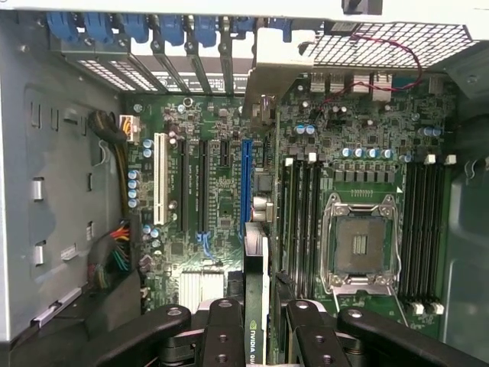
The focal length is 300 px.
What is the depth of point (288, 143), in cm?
29.4
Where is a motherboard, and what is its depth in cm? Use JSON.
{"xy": [328, 176], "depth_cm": 29.7}
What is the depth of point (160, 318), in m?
0.094
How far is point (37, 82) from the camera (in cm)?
17.1
